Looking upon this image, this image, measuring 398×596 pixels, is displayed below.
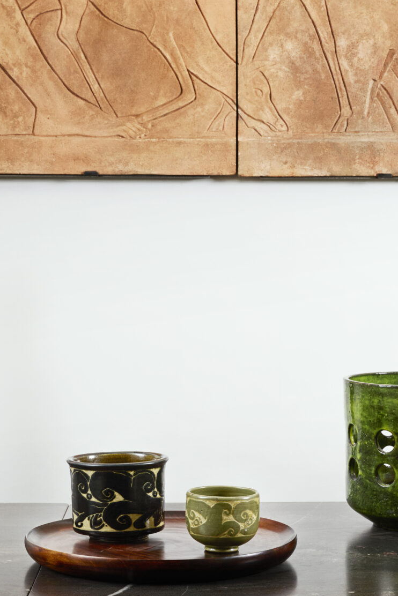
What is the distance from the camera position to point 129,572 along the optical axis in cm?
140

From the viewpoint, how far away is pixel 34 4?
8.13ft

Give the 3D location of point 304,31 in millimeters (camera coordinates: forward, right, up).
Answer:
(2479, 234, 593)

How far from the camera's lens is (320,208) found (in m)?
2.55

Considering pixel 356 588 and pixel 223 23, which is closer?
pixel 356 588

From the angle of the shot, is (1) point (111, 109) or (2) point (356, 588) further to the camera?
(1) point (111, 109)

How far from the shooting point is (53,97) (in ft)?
8.13

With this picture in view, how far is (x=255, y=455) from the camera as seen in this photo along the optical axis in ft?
8.45

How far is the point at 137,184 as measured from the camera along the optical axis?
254cm

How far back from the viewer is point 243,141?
2487 mm

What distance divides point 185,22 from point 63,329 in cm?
75

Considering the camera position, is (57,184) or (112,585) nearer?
(112,585)

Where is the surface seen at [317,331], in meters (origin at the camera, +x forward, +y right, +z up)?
(2.57, 0.27, -0.08)

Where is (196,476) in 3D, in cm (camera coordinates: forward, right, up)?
(258, -1, -41)

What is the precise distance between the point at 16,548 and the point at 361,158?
128 centimetres

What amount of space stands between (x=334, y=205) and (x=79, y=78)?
2.11 ft

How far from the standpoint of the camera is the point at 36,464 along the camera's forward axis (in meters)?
2.57

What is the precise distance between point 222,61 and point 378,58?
1.14 feet

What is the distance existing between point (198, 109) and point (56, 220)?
1.35 feet

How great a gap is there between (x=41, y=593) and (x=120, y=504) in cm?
17

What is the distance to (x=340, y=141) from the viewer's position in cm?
249
